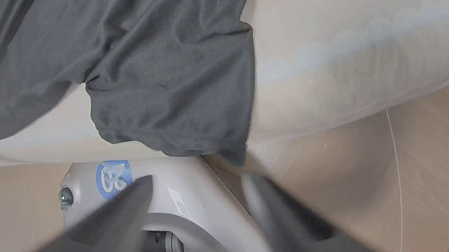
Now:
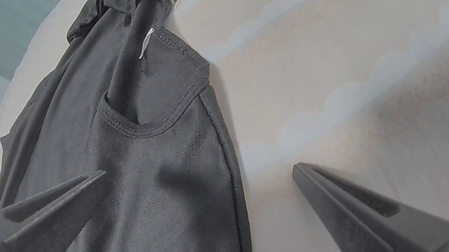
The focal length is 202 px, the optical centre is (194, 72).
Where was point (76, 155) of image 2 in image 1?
out of view
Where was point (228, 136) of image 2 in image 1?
out of view
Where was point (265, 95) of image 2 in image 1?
out of view
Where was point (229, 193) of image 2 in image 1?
out of view
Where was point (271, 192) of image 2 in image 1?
out of view
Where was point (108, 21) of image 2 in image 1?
out of view
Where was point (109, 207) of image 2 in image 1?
out of view
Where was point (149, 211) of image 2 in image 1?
out of view
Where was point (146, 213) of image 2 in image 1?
out of view
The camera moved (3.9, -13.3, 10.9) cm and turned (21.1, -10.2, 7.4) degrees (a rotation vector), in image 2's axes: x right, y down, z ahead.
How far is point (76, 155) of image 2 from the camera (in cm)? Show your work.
Same point in image 1: out of view, so can't triangulate
Depth ≈ 16.8 cm
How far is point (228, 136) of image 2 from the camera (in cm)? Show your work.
Same point in image 1: out of view, so can't triangulate
Depth ≈ 10.6 cm
